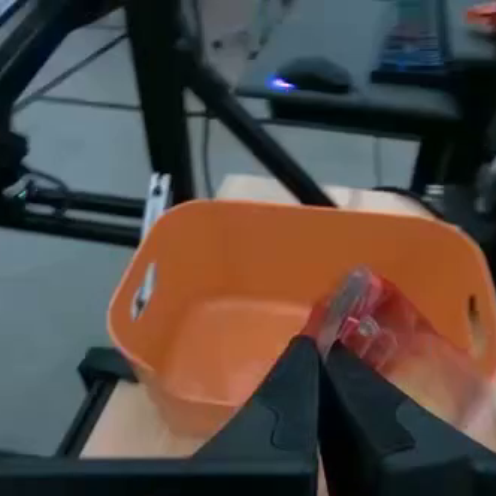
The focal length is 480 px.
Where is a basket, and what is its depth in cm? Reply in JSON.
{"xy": [238, 262], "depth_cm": 46.4}
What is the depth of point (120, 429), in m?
0.400
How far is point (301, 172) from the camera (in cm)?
45.9
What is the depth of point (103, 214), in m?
0.605
